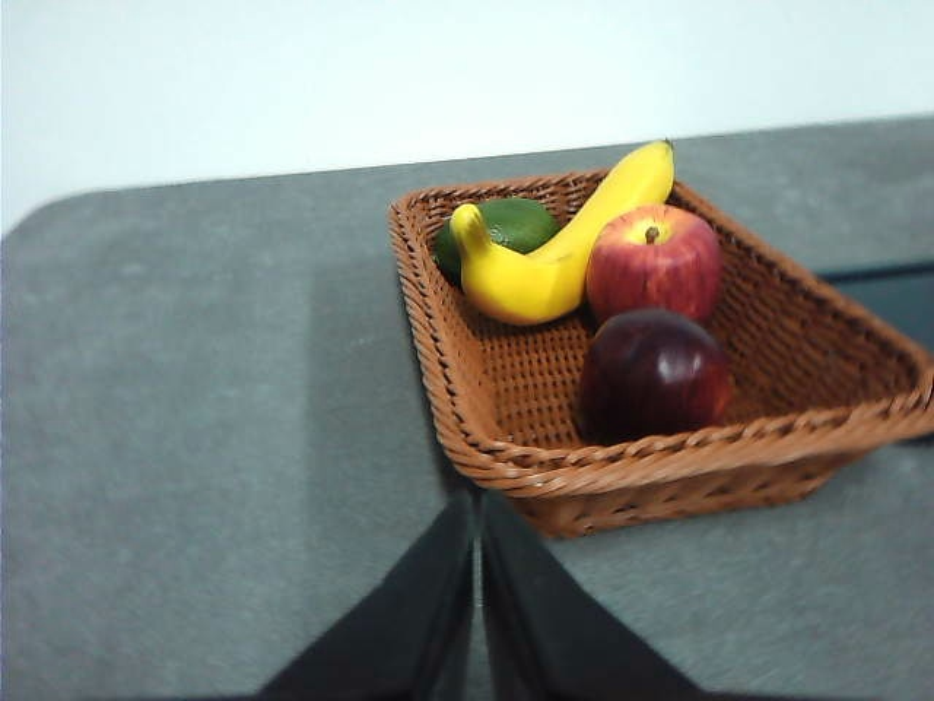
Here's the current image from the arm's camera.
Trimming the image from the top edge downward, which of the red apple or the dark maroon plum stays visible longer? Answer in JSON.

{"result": "the dark maroon plum"}

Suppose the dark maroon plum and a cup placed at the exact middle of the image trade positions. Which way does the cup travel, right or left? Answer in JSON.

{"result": "right"}

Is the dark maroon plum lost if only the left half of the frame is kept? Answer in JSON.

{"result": "yes"}

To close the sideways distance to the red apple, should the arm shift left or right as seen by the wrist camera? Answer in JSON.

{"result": "right"}

